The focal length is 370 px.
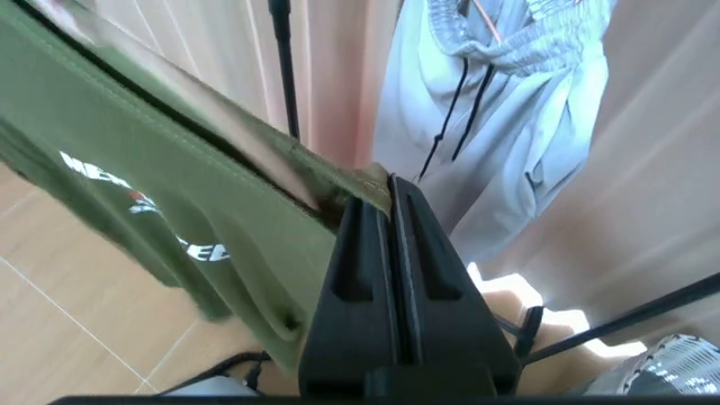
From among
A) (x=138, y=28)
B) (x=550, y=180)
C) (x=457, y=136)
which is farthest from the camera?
(x=138, y=28)

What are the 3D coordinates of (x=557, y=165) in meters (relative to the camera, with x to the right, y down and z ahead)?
(0.167, -0.031, 0.303)

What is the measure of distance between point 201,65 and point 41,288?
0.835 m

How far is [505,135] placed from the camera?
1.181ft

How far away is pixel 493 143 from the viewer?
377 millimetres

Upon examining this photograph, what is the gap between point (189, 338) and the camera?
103.2 cm

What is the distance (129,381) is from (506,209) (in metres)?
1.091

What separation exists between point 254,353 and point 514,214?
890 millimetres

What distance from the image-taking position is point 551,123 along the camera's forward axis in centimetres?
28.6

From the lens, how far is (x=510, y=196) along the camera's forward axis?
346 millimetres

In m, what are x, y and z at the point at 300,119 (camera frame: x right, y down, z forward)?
(-0.162, -0.238, 1.045)

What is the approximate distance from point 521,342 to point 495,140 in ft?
2.928

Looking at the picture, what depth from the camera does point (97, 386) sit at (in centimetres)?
97.2

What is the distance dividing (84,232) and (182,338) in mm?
515

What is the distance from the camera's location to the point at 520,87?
12.64 inches

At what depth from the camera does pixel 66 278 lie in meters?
1.108

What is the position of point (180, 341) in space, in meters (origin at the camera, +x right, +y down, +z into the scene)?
(-0.502, 0.393, 1.027)

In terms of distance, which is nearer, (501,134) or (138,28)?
(501,134)

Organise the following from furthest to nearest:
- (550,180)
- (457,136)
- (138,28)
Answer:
(138,28) → (457,136) → (550,180)

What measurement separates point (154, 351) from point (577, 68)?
116.6 cm

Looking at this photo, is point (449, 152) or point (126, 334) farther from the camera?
point (126, 334)

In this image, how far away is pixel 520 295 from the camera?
1111 millimetres
